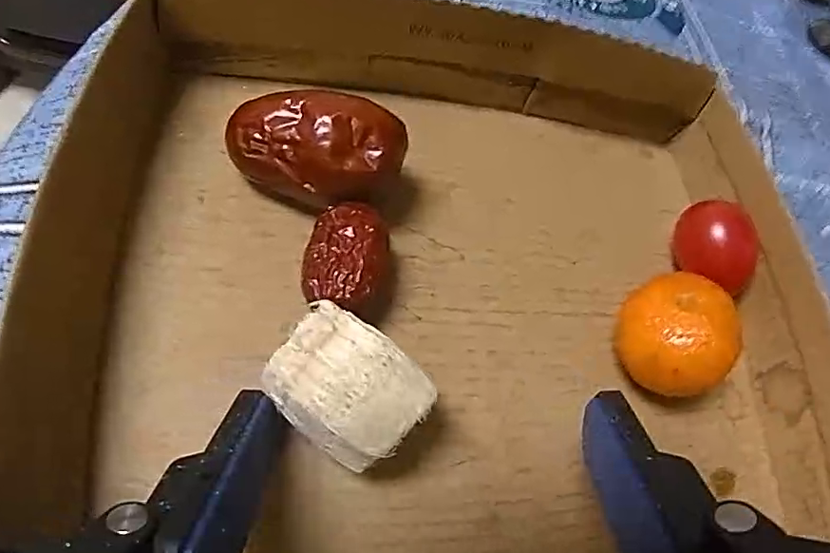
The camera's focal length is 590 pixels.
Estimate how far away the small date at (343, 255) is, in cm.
13.9
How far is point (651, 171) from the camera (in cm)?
21.2
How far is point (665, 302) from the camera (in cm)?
14.3
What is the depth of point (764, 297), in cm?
16.9
